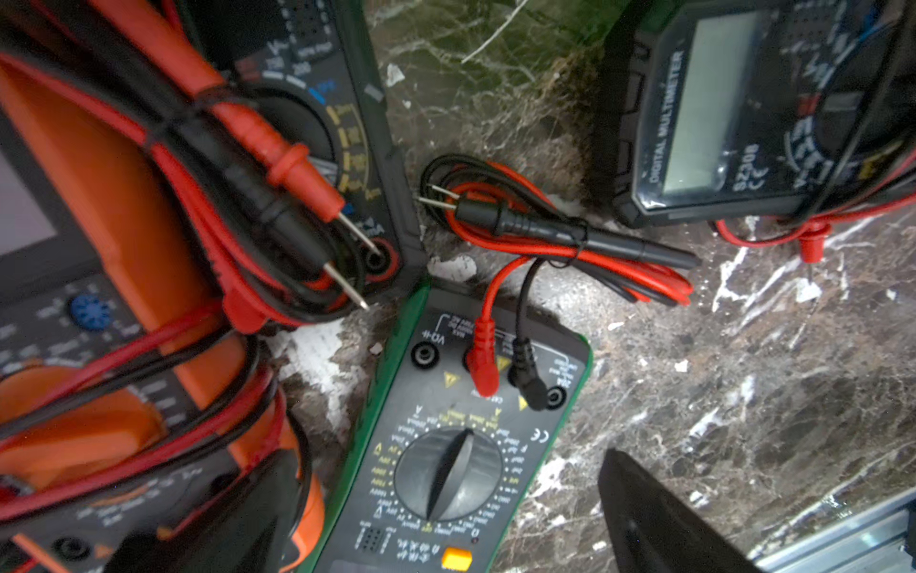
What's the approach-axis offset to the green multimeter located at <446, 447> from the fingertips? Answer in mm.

23mm

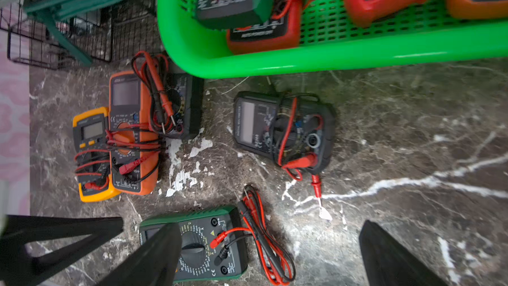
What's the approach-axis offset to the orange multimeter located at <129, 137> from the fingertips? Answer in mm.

175mm

